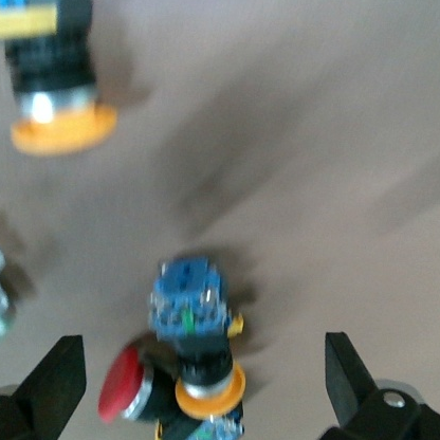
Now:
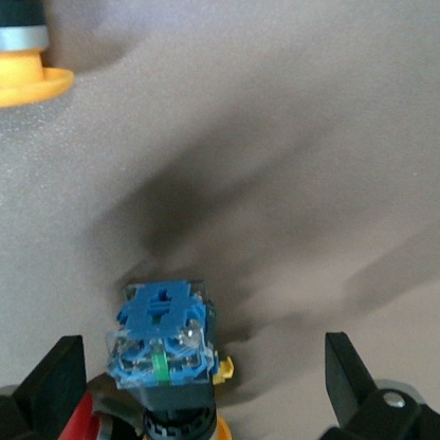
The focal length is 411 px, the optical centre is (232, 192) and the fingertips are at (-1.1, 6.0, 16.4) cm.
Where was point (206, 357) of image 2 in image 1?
[221, 313]
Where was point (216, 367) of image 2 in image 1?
[229, 322]
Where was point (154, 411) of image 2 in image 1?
[185, 355]
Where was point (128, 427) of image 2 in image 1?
[165, 375]
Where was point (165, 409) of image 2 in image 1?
[193, 352]
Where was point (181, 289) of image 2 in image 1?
[200, 263]
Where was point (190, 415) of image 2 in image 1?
[212, 356]
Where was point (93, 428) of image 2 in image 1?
[140, 373]
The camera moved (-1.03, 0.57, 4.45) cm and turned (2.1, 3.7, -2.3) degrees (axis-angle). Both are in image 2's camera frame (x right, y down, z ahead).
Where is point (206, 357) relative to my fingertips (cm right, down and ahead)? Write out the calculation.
Same point in image 1: (221, 313)
Lens distortion: small
Corrected for the turn = (221, 313) rotated by (-2.1, -3.7, 2.3) degrees = (189, 329)
Shift in y = 329 − 357 = -28 px
Pixels from centre = 329 − 192 = 137 px
Depth = (focal length × move down − pixels from centre × move ahead) / shift = (411 × 0.57 − 137 × 4.45) / (-28) = (234.27 − 609.65) / (-28) = -375.38 / (-28) = 13.4 cm
Right of the camera = (x − centre x) × depth / focal length = (206 − 232) × 13.4 / 411 = -0.8 cm
Down from the camera = (y − centre y) × depth / focal length = (357 − 192) × 13.4 / 411 = 5.4 cm
From the fingertips = (right, down, depth) − fingertips = (-0.8, 5.4, 13.4) − (-1.1, 6.0, 16.4) = (0.3, -0.6, -3.0) cm
Is that point where the fingertips would close? maybe
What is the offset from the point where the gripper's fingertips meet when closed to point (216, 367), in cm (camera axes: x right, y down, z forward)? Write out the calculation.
Same point in image 1: (229, 322)
Lens distortion: small
Corrected for the turn = (229, 322) rotated by (-2.1, -3.7, 2.3) degrees = (197, 338)
Shift in y = 338 − 367 = -29 px
Pixels from centre = 338 − 192 = 146 px
Depth = (focal length × move down − pixels from centre × move ahead) / shift = (411 × 0.57 − 146 × 4.45) / (-29) = (234.27 − 649.7) / (-29) = -415.43 / (-29) = 14.3 cm
Right of the camera = (x − centre x) × depth / focal length = (216 − 232) × 14.3 / 411 = -0.6 cm
Down from the camera = (y − centre y) × depth / focal length = (367 − 192) × 14.3 / 411 = 6.1 cm
From the fingertips = (right, down, depth) − fingertips = (-0.6, 6.1, 14.3) − (-1.1, 6.0, 16.4) = (0.5, 0.1, -2.1) cm
Is that point where the fingertips would close? yes
